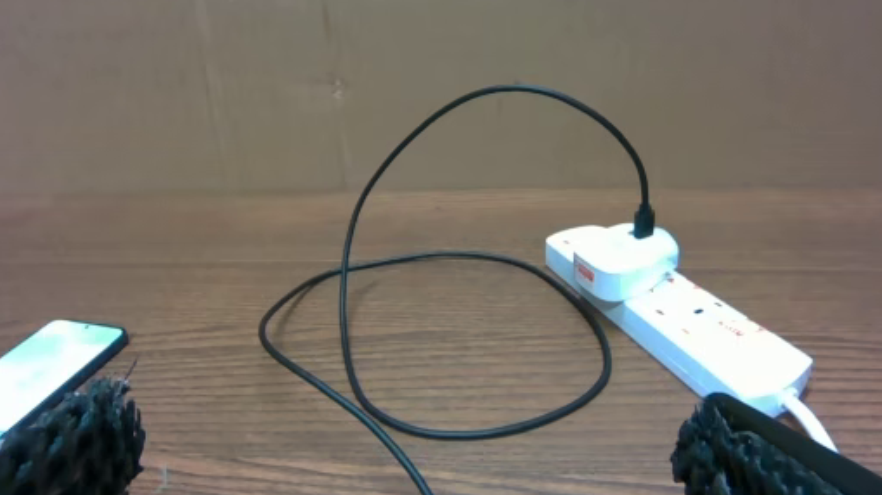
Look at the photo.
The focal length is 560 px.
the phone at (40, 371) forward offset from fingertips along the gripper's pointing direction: 0.233 m
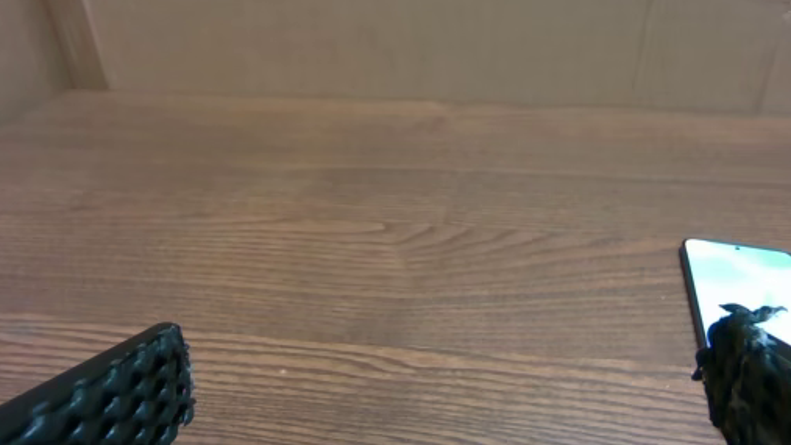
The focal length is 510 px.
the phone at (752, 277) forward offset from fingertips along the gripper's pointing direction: 0.204 m
